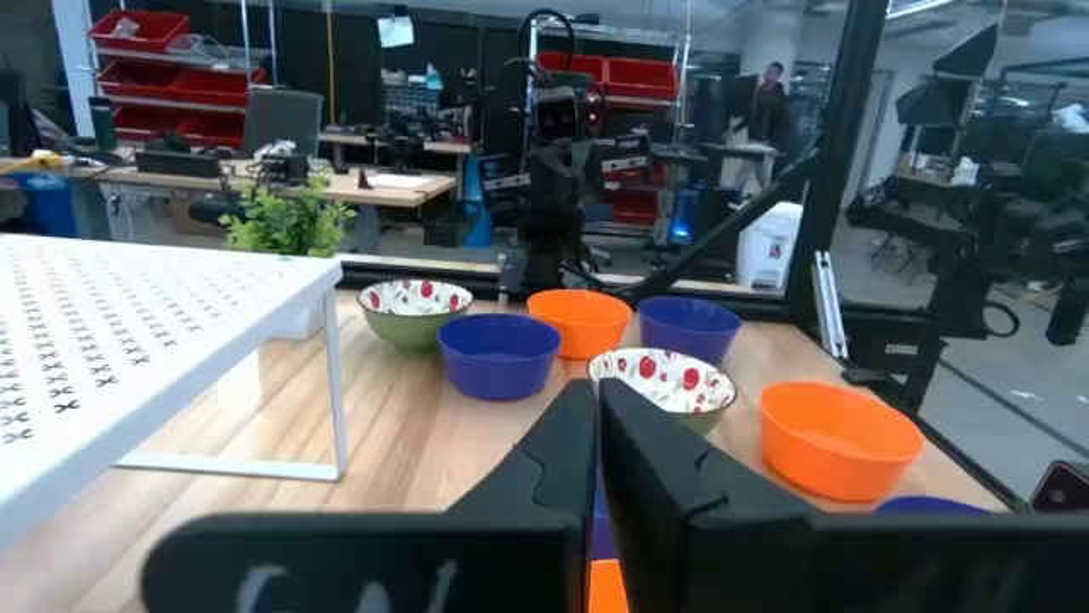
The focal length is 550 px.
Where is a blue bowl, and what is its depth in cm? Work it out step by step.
Position in the image: (497, 372)
Edge pixels: (444, 356), (555, 356)
Size in the image = 555 − 444 = 111 px
Physical size ≈ 10.1 cm
Depth = focal length × physical size ÷ size in the image = 550 × 10.1 ÷ 111 = 50.0 cm
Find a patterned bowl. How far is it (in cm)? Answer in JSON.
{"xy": [414, 297], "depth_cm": 63.9}
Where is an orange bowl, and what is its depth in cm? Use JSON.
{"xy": [591, 334], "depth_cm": 58.9}
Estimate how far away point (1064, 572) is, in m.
0.036
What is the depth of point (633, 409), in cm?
8.8
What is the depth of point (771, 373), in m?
0.614
